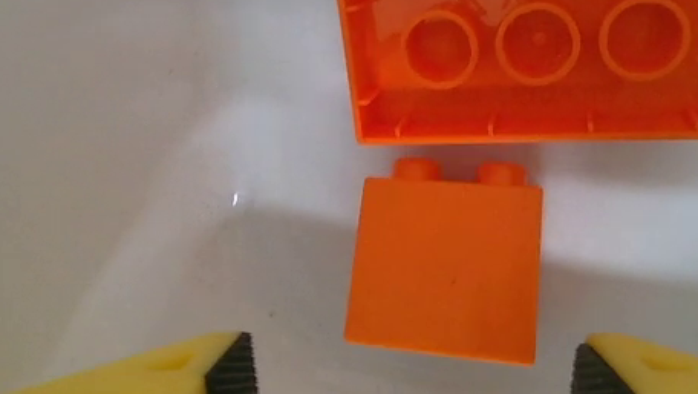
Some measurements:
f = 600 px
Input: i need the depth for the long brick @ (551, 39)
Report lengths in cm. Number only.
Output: 9.7
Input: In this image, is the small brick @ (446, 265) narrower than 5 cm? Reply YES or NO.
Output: YES.
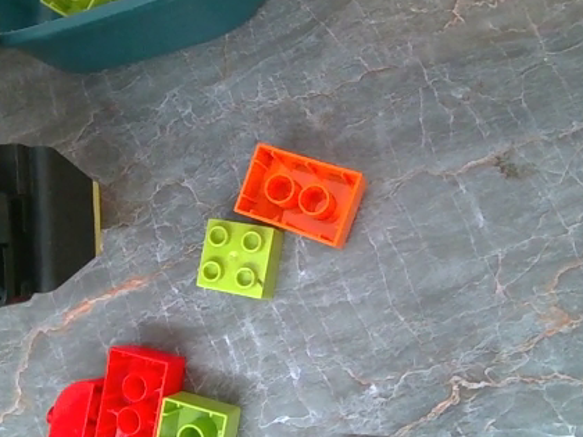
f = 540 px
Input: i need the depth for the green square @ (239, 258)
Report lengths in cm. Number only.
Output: 24.1
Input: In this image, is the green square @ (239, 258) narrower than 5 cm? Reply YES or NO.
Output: YES.
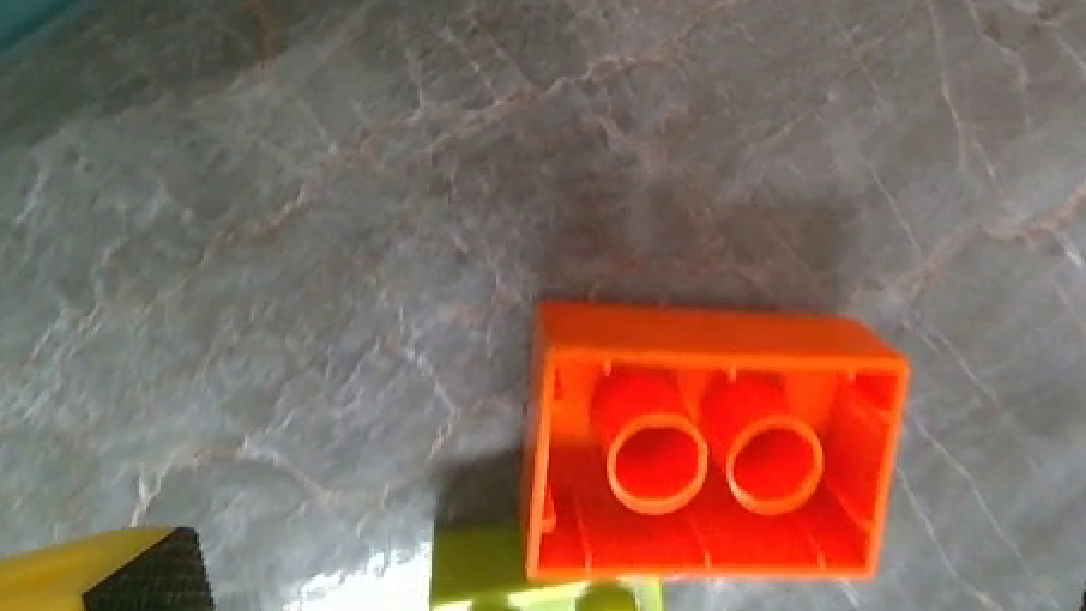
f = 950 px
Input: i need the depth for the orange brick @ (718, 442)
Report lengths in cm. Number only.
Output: 12.6
